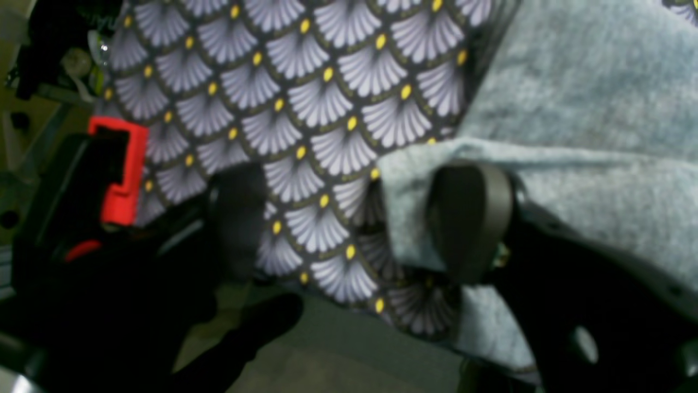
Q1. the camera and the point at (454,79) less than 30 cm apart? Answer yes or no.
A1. yes

